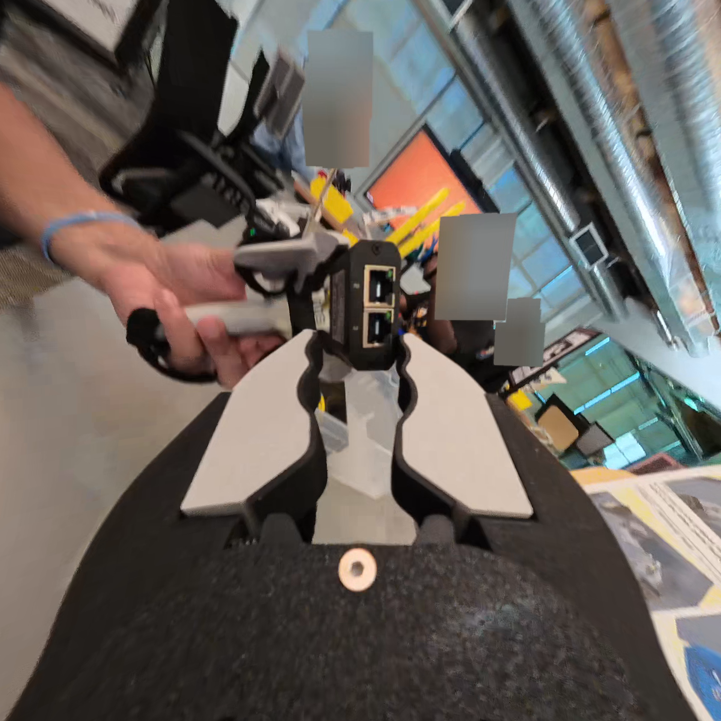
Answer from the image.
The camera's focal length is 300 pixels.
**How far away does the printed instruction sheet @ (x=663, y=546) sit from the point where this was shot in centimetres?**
About 33.9 centimeters

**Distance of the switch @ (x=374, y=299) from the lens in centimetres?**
About 12.7 centimeters

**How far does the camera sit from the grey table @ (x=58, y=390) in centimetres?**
About 26.2 centimeters

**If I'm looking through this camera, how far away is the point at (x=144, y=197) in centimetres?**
About 97.7 centimeters

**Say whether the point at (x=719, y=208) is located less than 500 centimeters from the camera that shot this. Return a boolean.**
True

